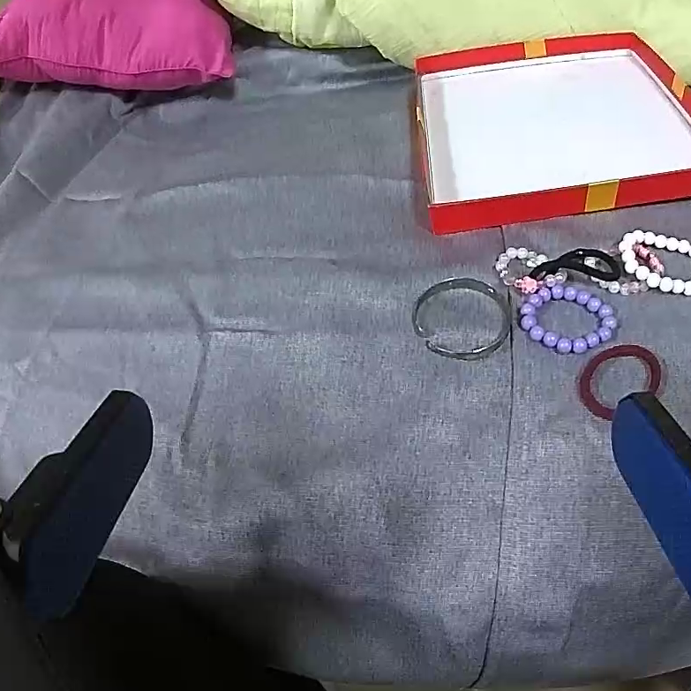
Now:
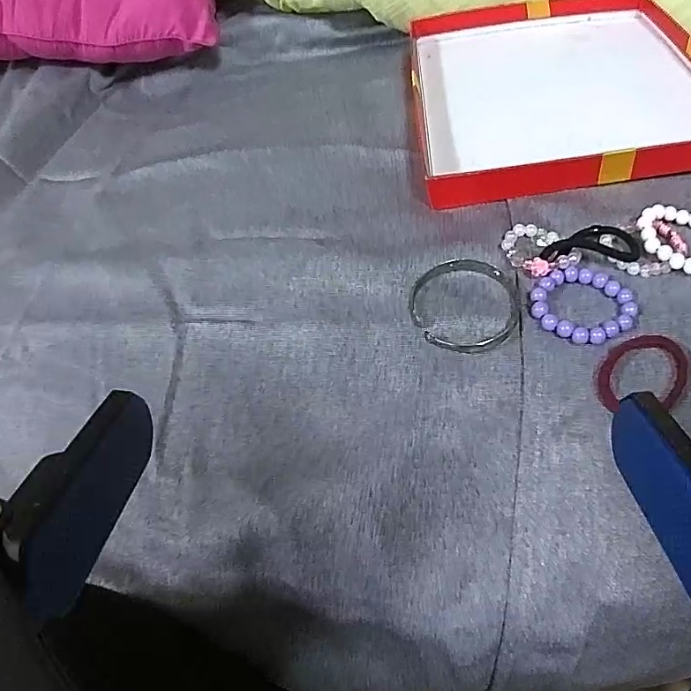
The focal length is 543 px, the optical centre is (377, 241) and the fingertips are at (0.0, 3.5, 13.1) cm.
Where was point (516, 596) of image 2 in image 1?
[506, 575]
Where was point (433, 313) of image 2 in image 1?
[433, 325]
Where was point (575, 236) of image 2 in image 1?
[562, 258]
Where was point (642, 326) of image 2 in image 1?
[620, 338]
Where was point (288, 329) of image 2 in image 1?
[303, 338]
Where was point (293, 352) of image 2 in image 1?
[308, 358]
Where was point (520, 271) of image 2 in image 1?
[511, 289]
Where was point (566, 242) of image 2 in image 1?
[553, 263]
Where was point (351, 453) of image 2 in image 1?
[360, 446]
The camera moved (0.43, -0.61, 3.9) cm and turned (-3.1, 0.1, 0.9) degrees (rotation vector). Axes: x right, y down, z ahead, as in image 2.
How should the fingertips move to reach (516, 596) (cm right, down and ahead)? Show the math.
Same point in image 1: (506, 575)
Lens distortion: too large to triangulate
Depth by eye: about 20.6 cm
Right of the camera: about 6.4 cm
Down from the camera: about 16.4 cm
From the fingertips = (right, down, depth) - fingertips = (6.4, 16.4, 20.6) - (0.0, 3.5, 13.1) = (6.4, 12.9, 7.5) cm
Would closing now pinch that exact spot? no
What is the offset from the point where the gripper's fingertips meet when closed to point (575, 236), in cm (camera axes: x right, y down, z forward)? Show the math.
Same point in image 1: (562, 258)
Lens distortion: too large to triangulate
Depth by eye: about 31.7 cm
Right of the camera: about 12.1 cm
Down from the camera: about -0.3 cm
From the fingertips = (right, down, depth) - fingertips = (12.1, -0.3, 31.7) - (0.0, 3.5, 13.1) = (12.1, -3.8, 18.6) cm
Would closing now pinch that exact spot? no
